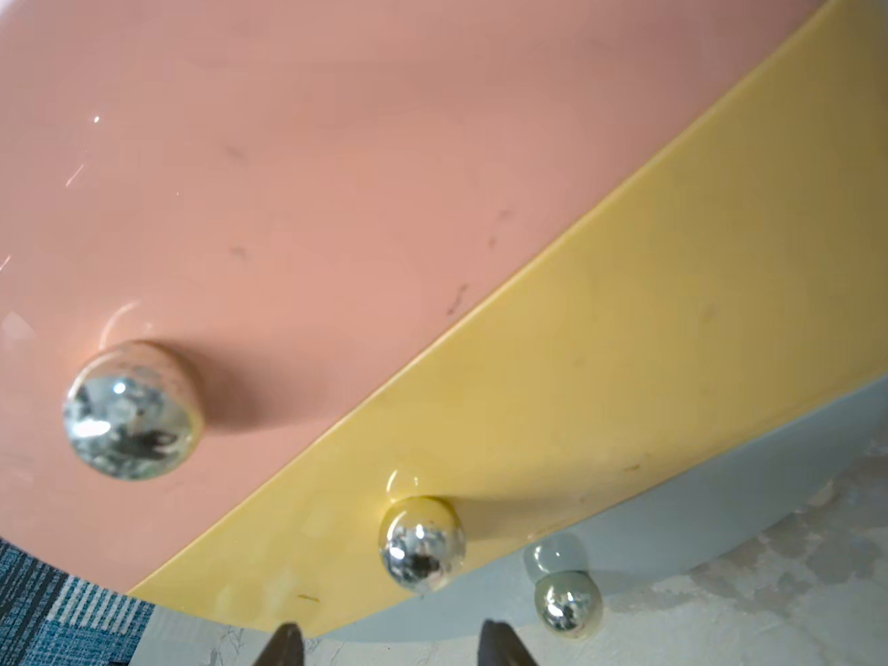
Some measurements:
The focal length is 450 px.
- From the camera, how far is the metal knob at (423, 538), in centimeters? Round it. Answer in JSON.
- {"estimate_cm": 10}
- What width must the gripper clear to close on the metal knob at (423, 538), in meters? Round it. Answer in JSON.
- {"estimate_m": 0.02}
